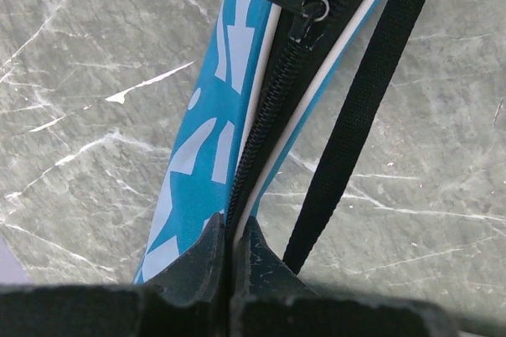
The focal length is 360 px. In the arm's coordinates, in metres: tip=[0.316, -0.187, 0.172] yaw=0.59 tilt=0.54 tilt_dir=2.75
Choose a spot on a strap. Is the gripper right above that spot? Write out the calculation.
Strap: pixel (401, 12)
Spot straight below the gripper: (312, 119)
Offset right in the image ≈ 0.054 m
Offset up in the image ≈ 0.078 m
Image right, in the arm's axes = (cos(yaw), sin(yaw)) = (cos(0.59), sin(0.59)) = (0.831, 0.556)
Image up, in the arm's axes = (-sin(yaw), cos(yaw)) = (-0.556, 0.831)
Move = offset right · image right + offset up · image up = 0.054 · (0.831, 0.556) + 0.078 · (-0.556, 0.831) = (0.002, 0.095) m
New position = tip + move = (0.316, -0.187) + (0.002, 0.095) = (0.318, -0.092) m
Length of the move = √(0.002² + 0.095²) = 0.095 m
Lined up (within 0.02 m)? 0.095 ≥ 0.02, so no
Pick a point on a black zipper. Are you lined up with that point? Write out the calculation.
Black zipper: pixel (320, 5)
Spot straight below the gripper: (312, 119)
Offset right in the image ≈ 0.030 m
Offset up in the image ≈ 0.081 m
Image right, in the arm's axes = (cos(yaw), sin(yaw)) = (cos(0.59), sin(0.59)) = (0.831, 0.556)
Image up, in the arm's axes = (-sin(yaw), cos(yaw)) = (-0.556, 0.831)
Move = offset right · image right + offset up · image up = 0.030 · (0.831, 0.556) + 0.081 · (-0.556, 0.831) = (-0.020, 0.084) m
New position = tip + move = (0.316, -0.187) + (-0.020, 0.084) = (0.296, -0.103) m
Length of the move = √((-0.020)² + 0.084²) = 0.086 m
Lined up (within 0.02 m)? 0.086 ≥ 0.02, so no
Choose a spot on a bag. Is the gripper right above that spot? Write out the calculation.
Bag: pixel (292, 18)
Spot straight below the gripper: (312, 119)
Offset right in the image ≈ 0.022 m (as if seen from straight overhead; perspective puts the point's pixel left of the landing spot)
Offset up in the image ≈ 0.078 m
Image right, in the arm's axes = (cos(yaw), sin(yaw)) = (cos(0.59), sin(0.59)) = (0.831, 0.556)
Image up, in the arm's axes = (-sin(yaw), cos(yaw)) = (-0.556, 0.831)
Move = offset right · image right + offset up · image up = 0.022 · (0.831, 0.556) + 0.078 · (-0.556, 0.831) = (-0.025, 0.077) m
New position = tip + move = (0.316, -0.187) + (-0.025, 0.077) = (0.291, -0.110) m
Length of the move = √((-0.025)² + 0.077²) = 0.081 m
Lined up (within 0.02 m)? 0.081 ≥ 0.02, so no
